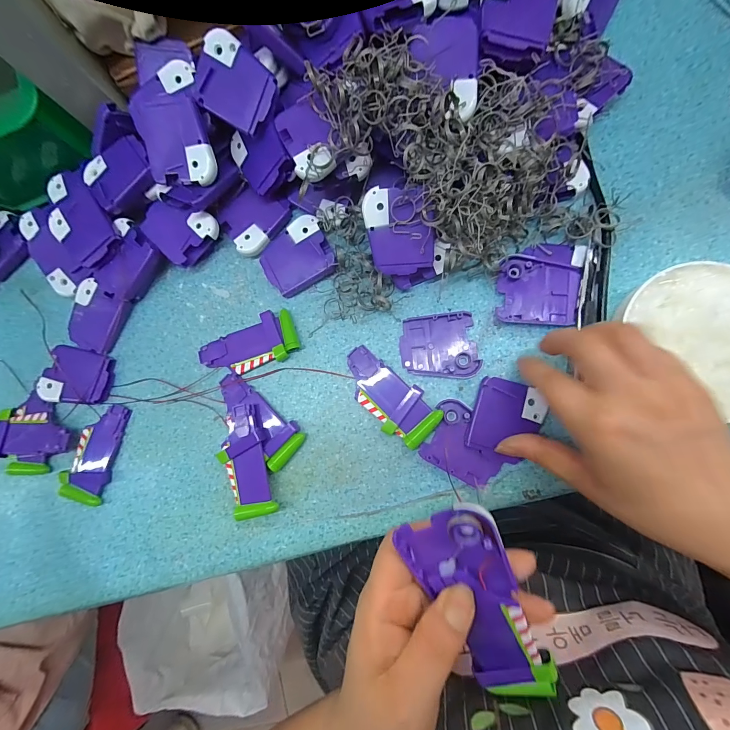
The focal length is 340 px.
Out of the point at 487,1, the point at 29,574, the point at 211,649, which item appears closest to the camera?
the point at 487,1

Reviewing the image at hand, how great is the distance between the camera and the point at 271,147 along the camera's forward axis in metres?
0.27

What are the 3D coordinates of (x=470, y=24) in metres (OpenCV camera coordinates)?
(0.072, -0.230, 0.231)

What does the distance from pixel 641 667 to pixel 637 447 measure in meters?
0.13

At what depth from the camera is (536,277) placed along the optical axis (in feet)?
0.89

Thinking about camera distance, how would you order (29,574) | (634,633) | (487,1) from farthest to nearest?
(29,574) → (487,1) → (634,633)

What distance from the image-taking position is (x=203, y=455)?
11.83 inches

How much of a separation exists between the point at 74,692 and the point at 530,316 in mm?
846

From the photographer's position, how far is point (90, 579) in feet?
0.99

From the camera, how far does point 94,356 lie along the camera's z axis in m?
0.32

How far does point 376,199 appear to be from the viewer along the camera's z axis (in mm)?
253

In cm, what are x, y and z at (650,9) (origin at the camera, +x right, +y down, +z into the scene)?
(23.7, -29.6, 28.4)

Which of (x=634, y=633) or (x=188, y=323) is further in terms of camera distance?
(x=188, y=323)

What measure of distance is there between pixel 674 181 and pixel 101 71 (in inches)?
18.40

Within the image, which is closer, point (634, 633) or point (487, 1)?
point (634, 633)

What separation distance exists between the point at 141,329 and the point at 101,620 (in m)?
0.60

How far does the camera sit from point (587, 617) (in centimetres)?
23.6

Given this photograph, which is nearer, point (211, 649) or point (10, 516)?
point (10, 516)

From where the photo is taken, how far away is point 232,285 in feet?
1.03

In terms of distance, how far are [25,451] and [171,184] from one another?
27.6 centimetres

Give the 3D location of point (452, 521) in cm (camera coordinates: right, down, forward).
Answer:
(4.3, 7.7, 16.8)

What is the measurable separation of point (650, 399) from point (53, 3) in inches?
18.22

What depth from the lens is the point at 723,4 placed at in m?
0.28
